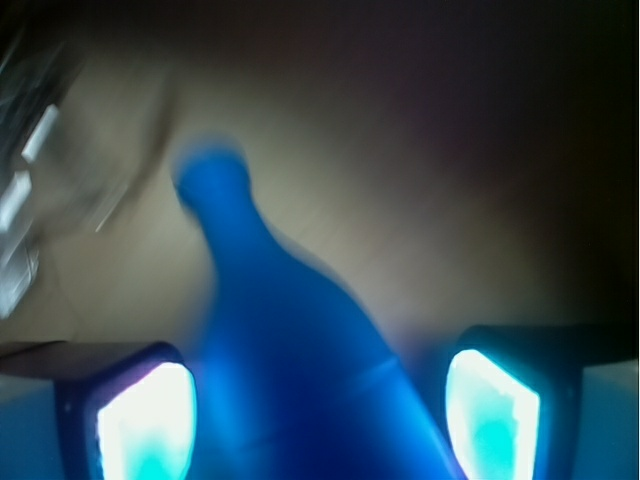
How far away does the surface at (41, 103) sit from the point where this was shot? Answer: The surface at (41, 103) appears at a camera distance of 84 millimetres.
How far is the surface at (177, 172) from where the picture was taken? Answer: The surface at (177, 172) sits 87 millimetres from the camera.
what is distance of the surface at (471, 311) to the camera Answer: The surface at (471, 311) lies at roughly 77 millimetres from the camera.
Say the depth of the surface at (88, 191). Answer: The surface at (88, 191) lies at roughly 84 millimetres from the camera.
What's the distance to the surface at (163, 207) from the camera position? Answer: The distance between the lens and the surface at (163, 207) is 86 millimetres.
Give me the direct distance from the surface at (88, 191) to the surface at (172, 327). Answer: In the real scene, the surface at (88, 191) and the surface at (172, 327) are separated by 42 millimetres, point to point.
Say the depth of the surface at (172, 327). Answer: The scene depth at the surface at (172, 327) is 83 millimetres.
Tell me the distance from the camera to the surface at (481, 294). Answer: From the viewpoint of this photo, the surface at (481, 294) is 76 millimetres away.
